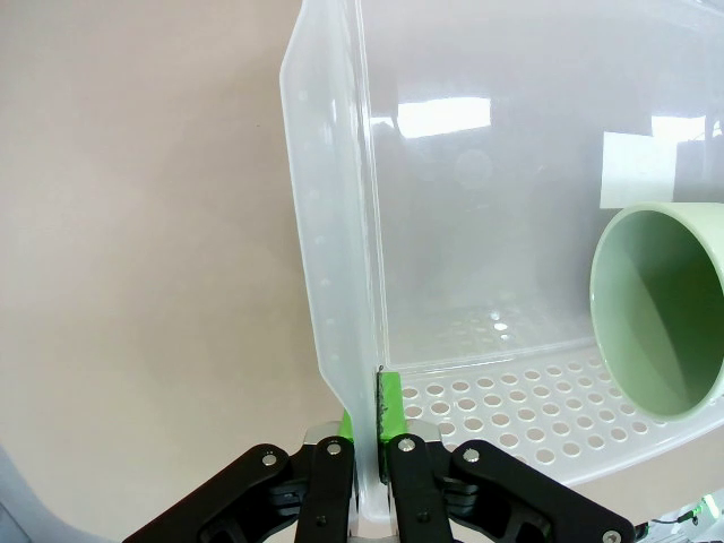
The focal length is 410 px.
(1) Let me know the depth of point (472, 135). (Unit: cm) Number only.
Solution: 17.8
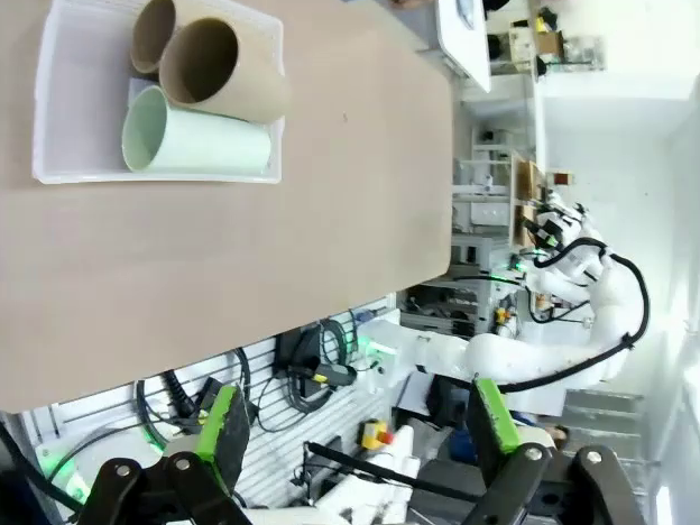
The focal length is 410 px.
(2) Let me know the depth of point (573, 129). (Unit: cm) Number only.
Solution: 440.9
